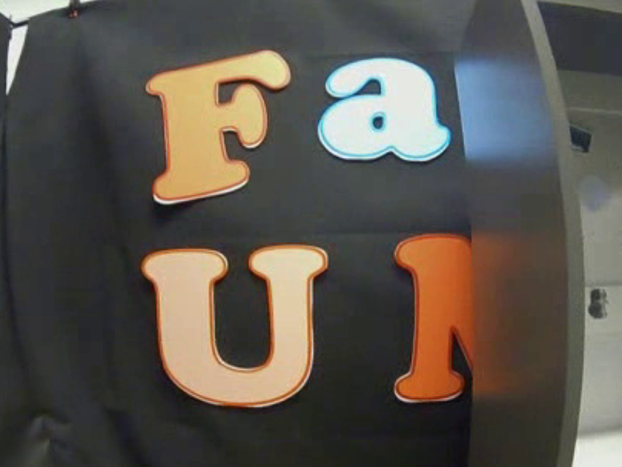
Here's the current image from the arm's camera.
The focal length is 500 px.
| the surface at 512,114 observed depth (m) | 0.47 |
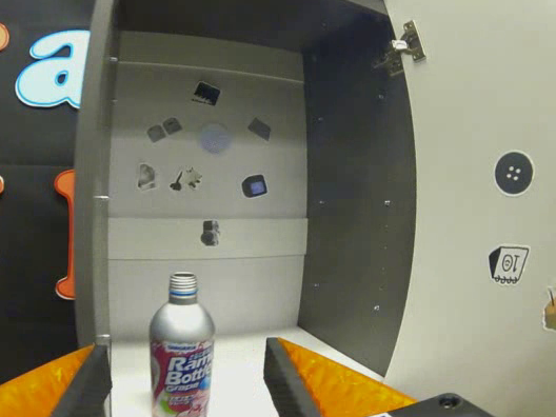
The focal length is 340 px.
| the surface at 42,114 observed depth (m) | 0.57 |
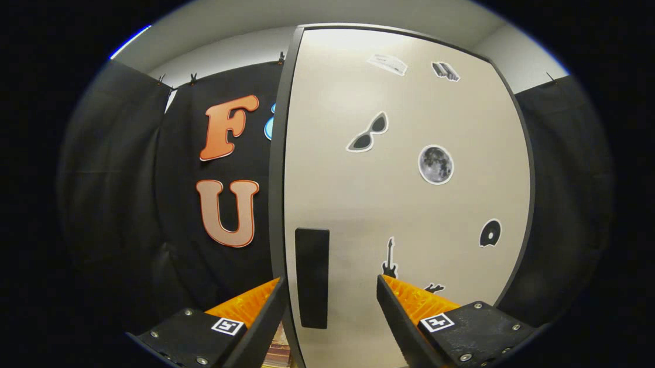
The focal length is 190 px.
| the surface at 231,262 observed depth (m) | 0.73 |
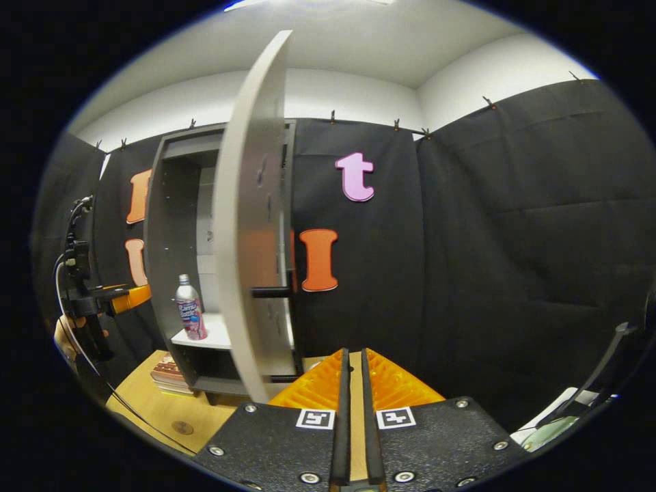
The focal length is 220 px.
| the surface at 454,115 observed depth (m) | 0.83 |
